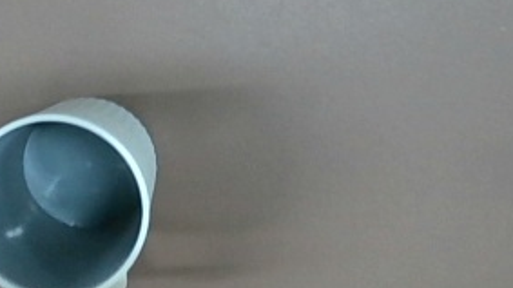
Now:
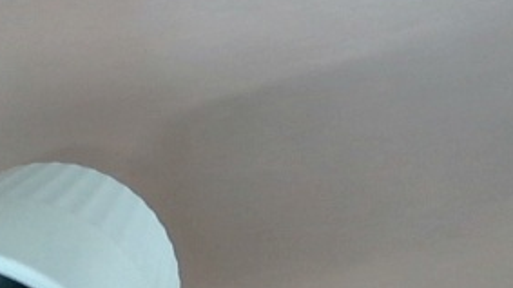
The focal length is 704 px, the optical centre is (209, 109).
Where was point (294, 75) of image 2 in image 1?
out of view
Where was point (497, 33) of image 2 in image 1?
[99, 11]
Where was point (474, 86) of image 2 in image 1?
[78, 47]
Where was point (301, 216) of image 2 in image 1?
out of view
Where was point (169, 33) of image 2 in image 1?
out of view
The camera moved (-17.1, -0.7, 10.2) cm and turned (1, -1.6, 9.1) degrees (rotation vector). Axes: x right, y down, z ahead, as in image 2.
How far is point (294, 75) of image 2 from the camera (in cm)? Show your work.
Same point in image 1: out of view, so can't triangulate
Depth by eye ≈ 28.4 cm
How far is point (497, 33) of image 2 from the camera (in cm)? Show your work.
Same point in image 1: (99, 11)
Lens distortion: small
Corrected for the turn = (99, 11) rotated by (-1, 1.6, -9.1) degrees = (106, 41)
Shift in x = 106 − 497 = -391 px
Pixels from centre = 106 − 209 = -103 px
Depth = (focal length × move right − pixels from centre × move ahead) ÷ shift = (704 × (-17.1) − (-103) × 10.2) ÷ (-391) = (-12038.4 − (-1050.6)) ÷ (-391) = -10987.8 ÷ (-391) = 28.1 cm
